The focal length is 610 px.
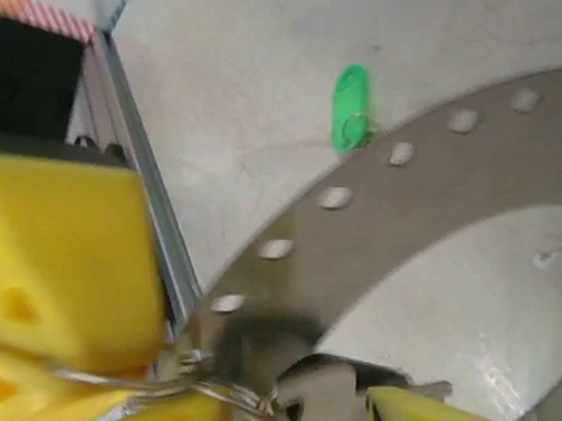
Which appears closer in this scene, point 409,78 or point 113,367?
point 113,367

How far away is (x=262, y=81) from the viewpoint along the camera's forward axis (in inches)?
14.50

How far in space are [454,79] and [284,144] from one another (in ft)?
0.369

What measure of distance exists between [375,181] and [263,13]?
1.045ft

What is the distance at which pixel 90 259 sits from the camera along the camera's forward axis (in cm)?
9.1

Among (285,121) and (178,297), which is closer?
(285,121)

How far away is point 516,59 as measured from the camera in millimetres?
226

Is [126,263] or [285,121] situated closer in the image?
[126,263]

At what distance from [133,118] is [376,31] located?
284mm

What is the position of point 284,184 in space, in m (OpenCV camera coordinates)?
(0.002, -0.014, 0.326)

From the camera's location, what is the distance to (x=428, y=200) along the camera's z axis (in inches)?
3.87

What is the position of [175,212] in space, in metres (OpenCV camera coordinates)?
(-0.072, 0.001, 0.420)

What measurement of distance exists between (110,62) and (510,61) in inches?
17.99

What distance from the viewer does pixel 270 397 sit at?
0.101 m

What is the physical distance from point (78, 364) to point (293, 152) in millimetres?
252

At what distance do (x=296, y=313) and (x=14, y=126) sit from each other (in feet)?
0.290

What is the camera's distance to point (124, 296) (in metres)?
0.091

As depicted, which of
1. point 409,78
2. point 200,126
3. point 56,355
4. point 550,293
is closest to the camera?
point 56,355

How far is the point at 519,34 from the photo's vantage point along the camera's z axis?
8.96 inches

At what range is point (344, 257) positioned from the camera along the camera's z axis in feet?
0.317

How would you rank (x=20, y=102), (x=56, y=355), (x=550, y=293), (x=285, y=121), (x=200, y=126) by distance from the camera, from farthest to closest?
1. (x=200, y=126)
2. (x=285, y=121)
3. (x=550, y=293)
4. (x=20, y=102)
5. (x=56, y=355)

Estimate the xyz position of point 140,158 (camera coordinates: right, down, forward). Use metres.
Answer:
(-0.108, -0.040, 0.469)

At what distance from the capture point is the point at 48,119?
150 mm
